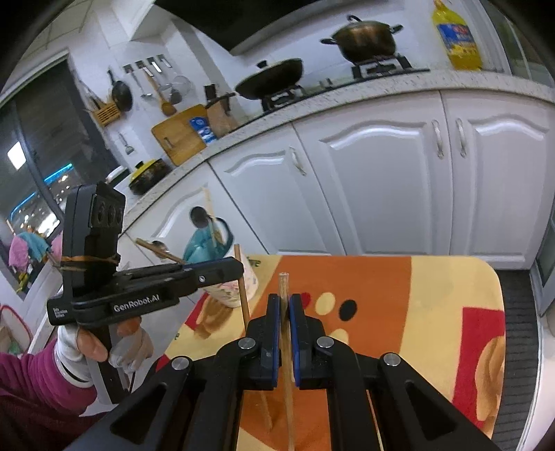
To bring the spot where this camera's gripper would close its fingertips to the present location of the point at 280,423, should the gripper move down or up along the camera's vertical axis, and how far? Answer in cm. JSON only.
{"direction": "down", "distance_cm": 19.1}

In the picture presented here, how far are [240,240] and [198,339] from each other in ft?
2.27

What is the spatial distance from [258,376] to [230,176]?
0.89m

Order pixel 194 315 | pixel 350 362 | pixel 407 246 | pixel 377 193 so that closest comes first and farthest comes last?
pixel 350 362, pixel 194 315, pixel 377 193, pixel 407 246

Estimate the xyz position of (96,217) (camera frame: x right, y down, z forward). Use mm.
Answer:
(-135, -21, 114)

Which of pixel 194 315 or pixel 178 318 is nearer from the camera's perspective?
pixel 194 315

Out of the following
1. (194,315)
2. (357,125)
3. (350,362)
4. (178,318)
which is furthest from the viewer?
(178,318)

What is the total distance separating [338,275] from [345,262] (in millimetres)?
30

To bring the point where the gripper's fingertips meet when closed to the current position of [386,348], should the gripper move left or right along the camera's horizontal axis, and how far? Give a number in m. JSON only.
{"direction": "right", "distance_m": 0.134}

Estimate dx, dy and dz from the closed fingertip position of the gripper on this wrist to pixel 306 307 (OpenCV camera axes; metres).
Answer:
(0.042, 0.062, 0.206)

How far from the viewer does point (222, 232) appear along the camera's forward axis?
356mm

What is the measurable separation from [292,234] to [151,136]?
0.99m

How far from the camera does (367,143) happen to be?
513 mm

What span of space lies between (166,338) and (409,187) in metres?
1.02

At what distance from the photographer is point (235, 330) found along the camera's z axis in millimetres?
364

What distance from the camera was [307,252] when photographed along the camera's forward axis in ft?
3.38

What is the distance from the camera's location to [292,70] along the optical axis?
0.63m

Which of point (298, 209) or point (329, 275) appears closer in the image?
point (329, 275)

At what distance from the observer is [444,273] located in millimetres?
248

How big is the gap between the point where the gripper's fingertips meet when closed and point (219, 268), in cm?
7.1

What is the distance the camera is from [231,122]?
3.490 feet

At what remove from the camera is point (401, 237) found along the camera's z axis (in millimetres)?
690

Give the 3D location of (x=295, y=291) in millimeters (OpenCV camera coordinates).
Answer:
(28, 81, 372)

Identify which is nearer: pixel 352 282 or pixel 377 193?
pixel 352 282

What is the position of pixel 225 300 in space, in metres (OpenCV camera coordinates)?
(-0.103, 0.103, 0.389)

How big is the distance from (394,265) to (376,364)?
28.2 centimetres

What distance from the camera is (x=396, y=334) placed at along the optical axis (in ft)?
0.75
